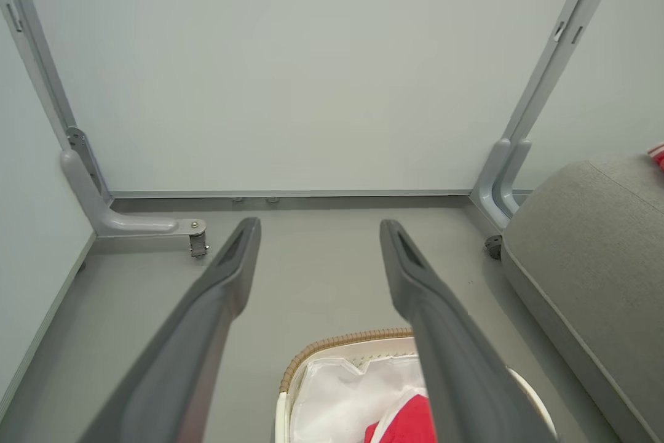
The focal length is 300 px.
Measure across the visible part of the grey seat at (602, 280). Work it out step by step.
Physical size ≈ 41.8 cm
Opposite edges: (602, 155), (602, 413)
Size in the image = 413 - 155 = 258 px
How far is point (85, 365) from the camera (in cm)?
47.7
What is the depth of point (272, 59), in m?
0.559
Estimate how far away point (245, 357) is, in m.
0.512
